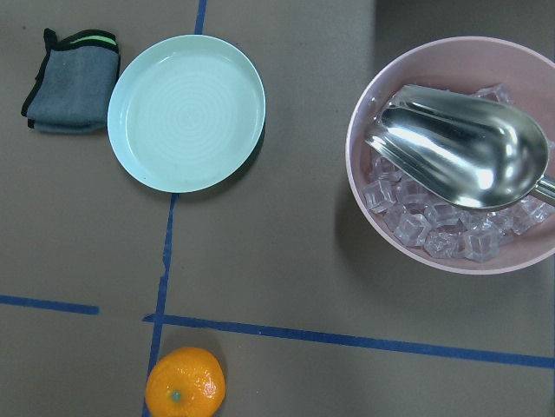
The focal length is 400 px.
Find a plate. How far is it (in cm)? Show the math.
Position in the image: (187, 106)
Edges: (128, 172), (244, 55)
Span in the image = √((244 − 128)² + (172 − 55)²) = 165 px
True span ≈ 18.8 cm
Distance = focal length × true span / span in the image = 400 × 18.8 / 165 = 45.6 cm
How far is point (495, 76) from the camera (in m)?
0.369
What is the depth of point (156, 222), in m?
0.457
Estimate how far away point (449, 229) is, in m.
0.362
